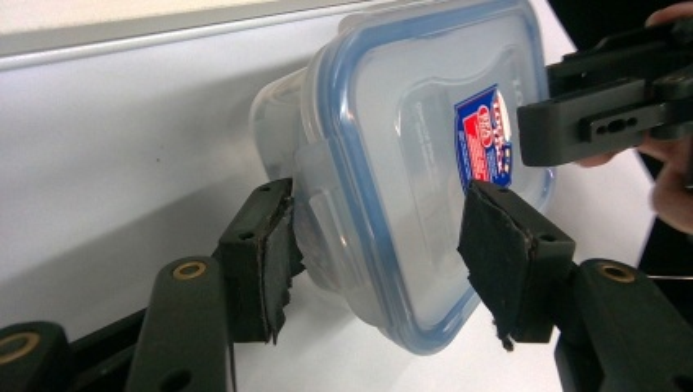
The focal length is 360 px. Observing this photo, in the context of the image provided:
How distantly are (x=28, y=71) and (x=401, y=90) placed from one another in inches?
4.44

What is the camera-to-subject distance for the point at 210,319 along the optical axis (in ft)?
0.18

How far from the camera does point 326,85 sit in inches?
3.01

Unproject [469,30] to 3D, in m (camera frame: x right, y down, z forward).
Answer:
(0.039, -0.053, 0.112)

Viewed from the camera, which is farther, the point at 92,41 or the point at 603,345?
the point at 92,41

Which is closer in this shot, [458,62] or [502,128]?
[458,62]

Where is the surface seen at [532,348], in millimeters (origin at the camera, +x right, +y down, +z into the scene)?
(100, 82, 190)

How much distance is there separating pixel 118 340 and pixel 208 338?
1.01 inches

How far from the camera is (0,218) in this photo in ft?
0.31

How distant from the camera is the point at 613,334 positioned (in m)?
0.05

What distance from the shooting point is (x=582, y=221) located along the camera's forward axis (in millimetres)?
262

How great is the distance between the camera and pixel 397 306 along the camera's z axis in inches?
3.64

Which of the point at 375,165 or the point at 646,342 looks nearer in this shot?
the point at 646,342

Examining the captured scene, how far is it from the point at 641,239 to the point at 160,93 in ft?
1.24

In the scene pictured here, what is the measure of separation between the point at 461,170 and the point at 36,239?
0.12 meters

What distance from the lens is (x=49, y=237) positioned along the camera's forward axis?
99 millimetres

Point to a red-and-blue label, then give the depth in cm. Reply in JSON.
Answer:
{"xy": [486, 134], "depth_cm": 12.0}

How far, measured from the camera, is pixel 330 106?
0.08 m
